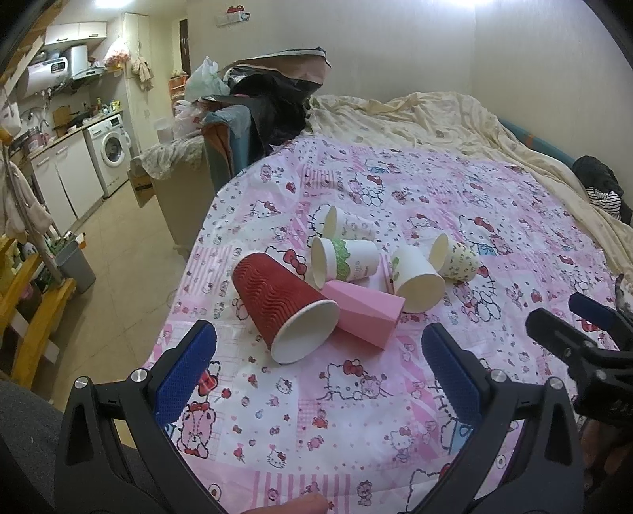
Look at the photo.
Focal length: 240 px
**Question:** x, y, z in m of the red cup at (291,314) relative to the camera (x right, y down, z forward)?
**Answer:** [-0.024, 0.055, 0.213]

